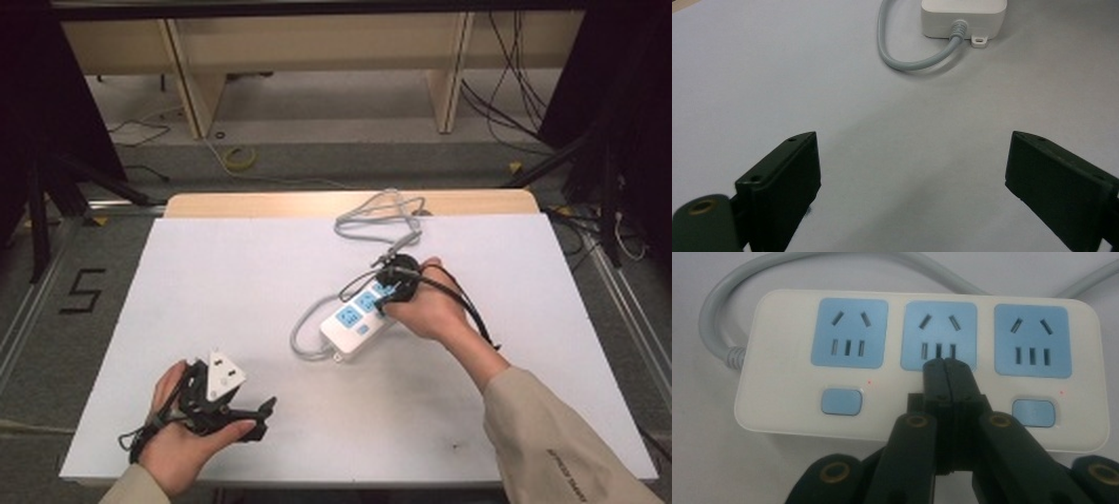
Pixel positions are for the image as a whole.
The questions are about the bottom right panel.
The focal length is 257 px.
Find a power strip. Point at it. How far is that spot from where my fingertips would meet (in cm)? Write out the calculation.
Where the fingertips would meet: at (941, 377), depth ≈ 11.2 cm
Power strip: at (783, 381), depth ≈ 11.7 cm
Ahead = object depth - fingertip depth = 11.7 - 11.2 = 0.5 cm
Right of the fingertips ≈ -7.2 cm
Down from the fingertips ≈ 0.2 cm
Distance = √(ahead² + right² + down²) = √(0.5² + (-7.2)² + 0.2²) = 7.2 cm
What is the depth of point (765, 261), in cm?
16.3
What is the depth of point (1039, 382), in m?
0.112
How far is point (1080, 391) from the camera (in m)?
0.110
